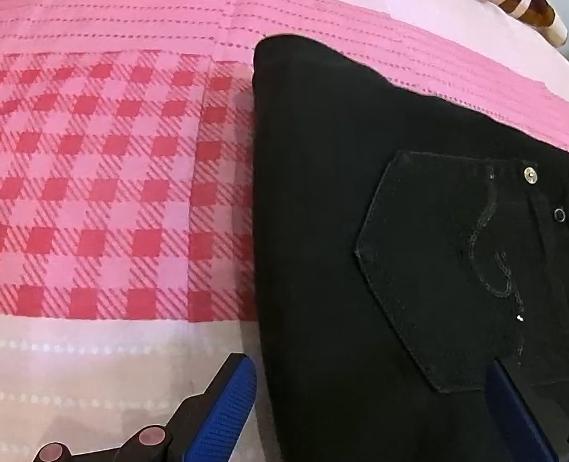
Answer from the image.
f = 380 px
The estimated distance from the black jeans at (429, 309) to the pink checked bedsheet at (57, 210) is 16.5 cm.
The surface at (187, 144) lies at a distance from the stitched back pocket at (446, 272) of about 13.7 cm.
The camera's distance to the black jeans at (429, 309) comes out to 14.0 cm.
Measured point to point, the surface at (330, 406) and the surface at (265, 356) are 2.9 cm apart.
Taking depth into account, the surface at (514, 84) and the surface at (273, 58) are 31.4 cm apart.
